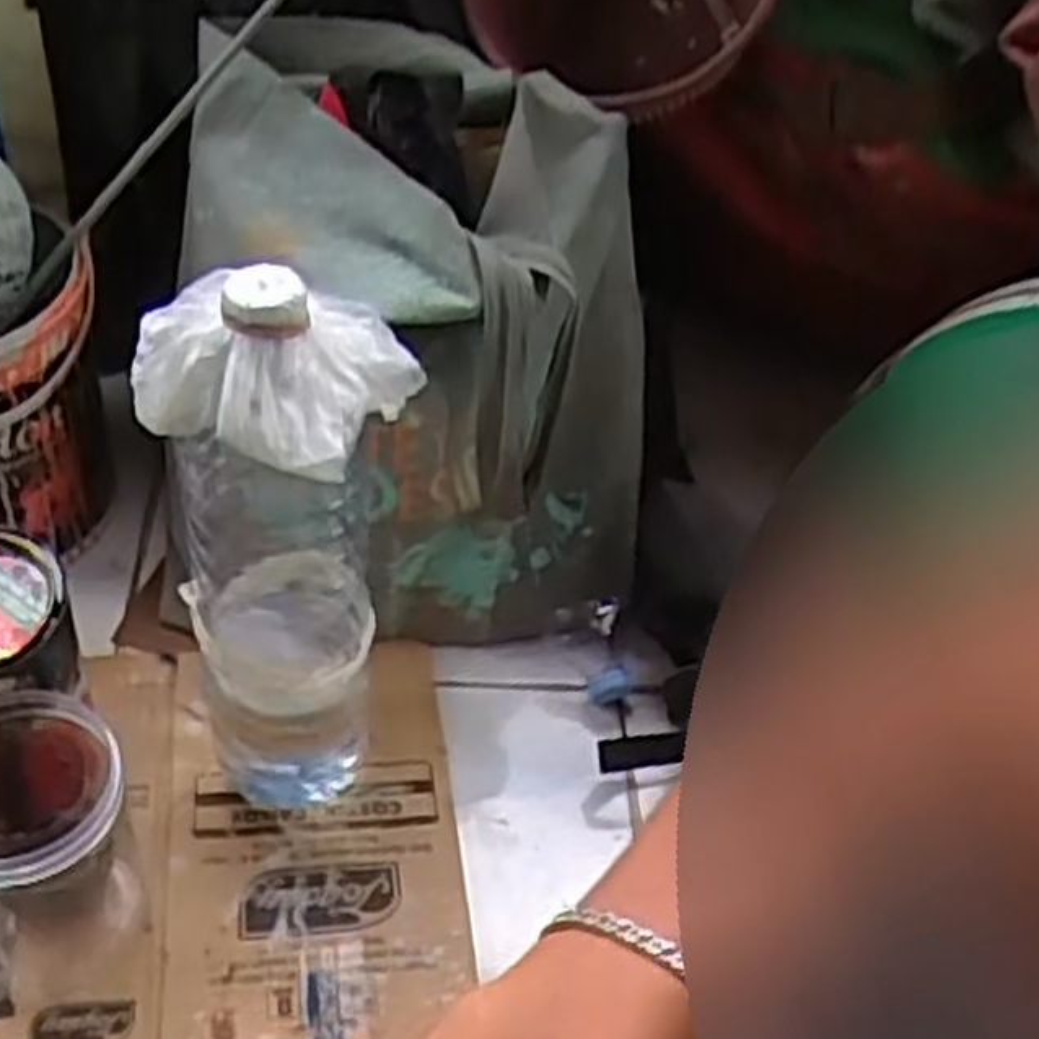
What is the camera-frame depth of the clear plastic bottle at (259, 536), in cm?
59.4
